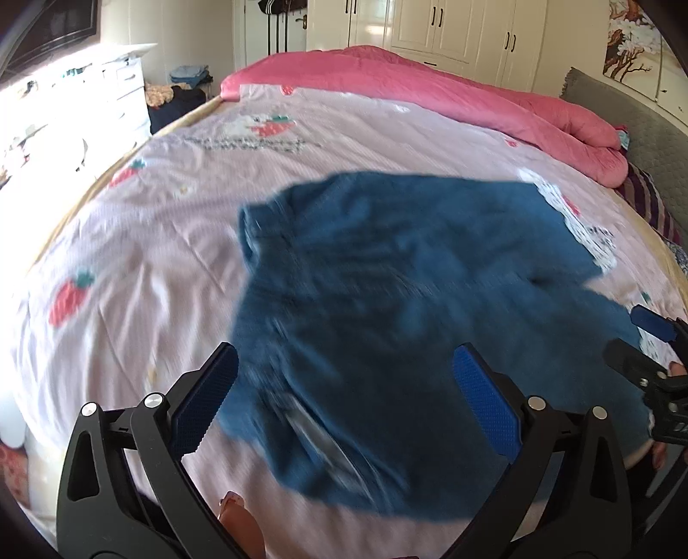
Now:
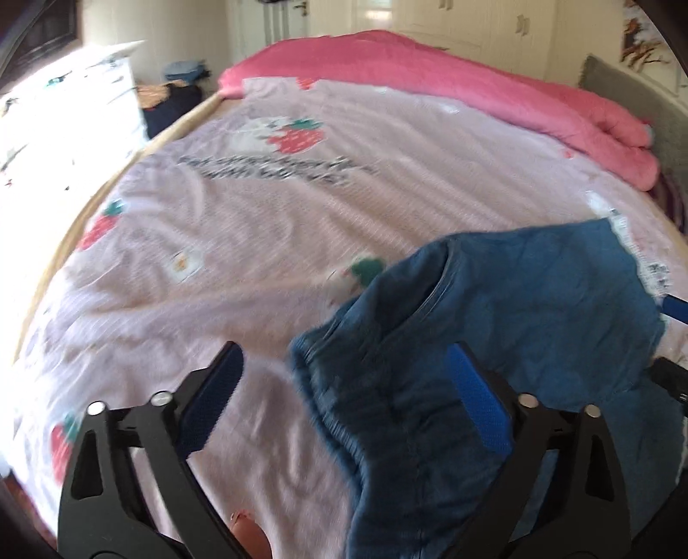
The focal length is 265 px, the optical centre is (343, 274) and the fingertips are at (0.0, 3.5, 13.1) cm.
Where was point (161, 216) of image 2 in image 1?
[171, 168]
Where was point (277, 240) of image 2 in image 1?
[245, 178]
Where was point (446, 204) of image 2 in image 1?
[365, 163]
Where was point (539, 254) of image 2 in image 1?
[432, 188]
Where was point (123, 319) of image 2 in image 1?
[140, 212]
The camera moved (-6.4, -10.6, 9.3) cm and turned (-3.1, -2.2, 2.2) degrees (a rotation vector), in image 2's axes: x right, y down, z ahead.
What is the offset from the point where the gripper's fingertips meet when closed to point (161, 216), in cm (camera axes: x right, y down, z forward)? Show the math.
Match in image 1: (171, 168)
Lens distortion: too large to triangulate
Estimated depth ≈ 21.9 cm
Right of the camera ≈ -18.6 cm
Down from the camera ≈ -5.8 cm
Offset = (right, down, depth) - fingertips = (-18.6, -5.8, 21.9) - (0.0, 3.5, 13.1) = (-18.6, -9.3, 8.8) cm
Between the fingers? no
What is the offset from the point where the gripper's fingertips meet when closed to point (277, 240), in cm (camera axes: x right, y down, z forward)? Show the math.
Match in image 1: (245, 178)
Lens distortion: too large to triangulate
Estimated depth ≈ 20.8 cm
Right of the camera = (x - centre x) × depth / focal length = (277 - 343) × 20.8 / 265 = -5.2 cm
Down from the camera = (y - centre y) × depth / focal length = (240 - 274) × 20.8 / 265 = -2.7 cm
Offset = (right, down, depth) - fingertips = (-5.2, -2.7, 20.8) - (0.0, 3.5, 13.1) = (-5.2, -6.2, 7.7) cm
Between the fingers? no
